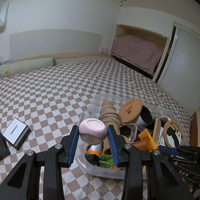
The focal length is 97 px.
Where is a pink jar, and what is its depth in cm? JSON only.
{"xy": [93, 130], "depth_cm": 10.1}
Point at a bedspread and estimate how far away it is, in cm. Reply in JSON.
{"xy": [61, 83], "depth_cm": 69.3}
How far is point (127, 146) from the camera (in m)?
0.075
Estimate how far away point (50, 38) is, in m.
0.804
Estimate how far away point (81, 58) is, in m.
1.138
